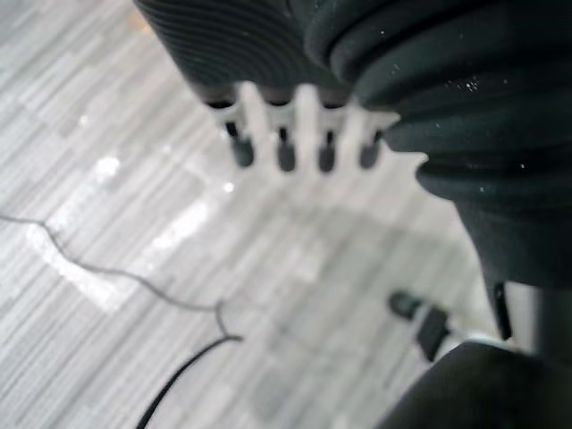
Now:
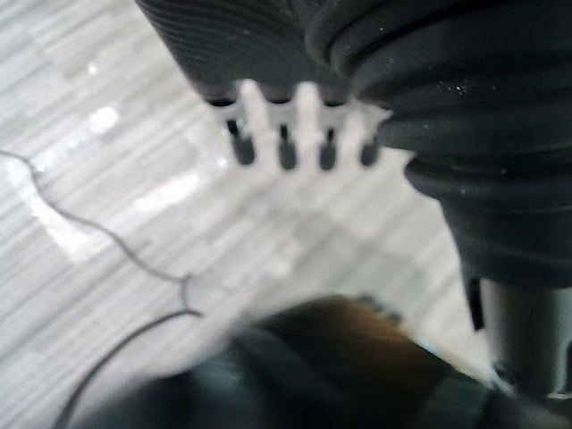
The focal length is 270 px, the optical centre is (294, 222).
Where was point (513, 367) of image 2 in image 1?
on the gripper
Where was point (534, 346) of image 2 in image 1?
on the gripper
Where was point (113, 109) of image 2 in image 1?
[113, 157]
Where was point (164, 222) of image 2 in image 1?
[183, 255]
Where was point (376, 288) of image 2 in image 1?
[410, 279]
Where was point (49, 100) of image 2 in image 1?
[52, 161]
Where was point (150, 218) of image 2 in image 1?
[170, 254]
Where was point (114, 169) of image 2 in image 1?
[126, 214]
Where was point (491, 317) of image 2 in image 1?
on the gripper
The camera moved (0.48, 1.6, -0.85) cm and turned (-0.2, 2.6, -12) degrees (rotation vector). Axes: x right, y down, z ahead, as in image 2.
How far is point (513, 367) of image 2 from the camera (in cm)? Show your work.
In image 1: it moves with the camera, so can't triangulate
Estimated depth ≈ 7.6 cm
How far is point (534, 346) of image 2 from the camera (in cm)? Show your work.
In image 1: it moves with the camera, so can't triangulate
Estimated depth ≈ 6.8 cm
